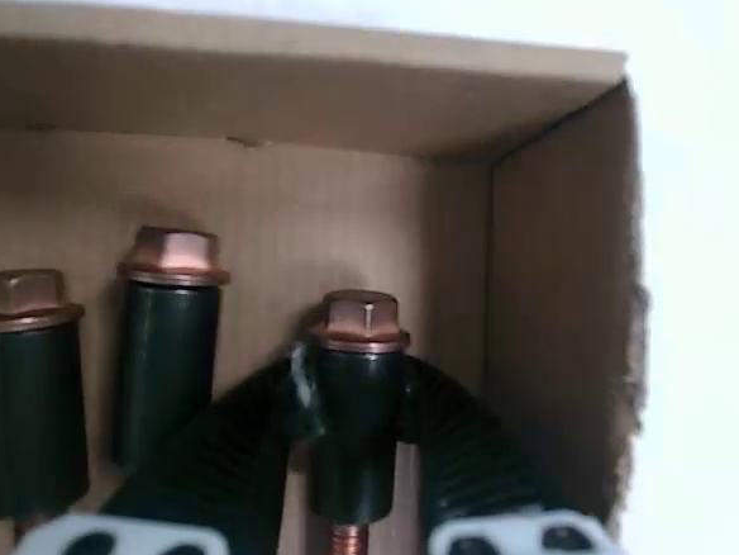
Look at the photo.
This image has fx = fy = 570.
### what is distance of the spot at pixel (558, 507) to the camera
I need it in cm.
about 8.6 centimetres

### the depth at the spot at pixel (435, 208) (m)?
about 0.137 metres

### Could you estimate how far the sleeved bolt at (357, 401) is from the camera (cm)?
about 11.1 centimetres

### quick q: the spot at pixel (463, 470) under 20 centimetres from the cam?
yes

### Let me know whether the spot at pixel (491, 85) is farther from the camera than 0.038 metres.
yes

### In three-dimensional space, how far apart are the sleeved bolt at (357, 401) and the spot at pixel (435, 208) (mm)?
about 52 millimetres

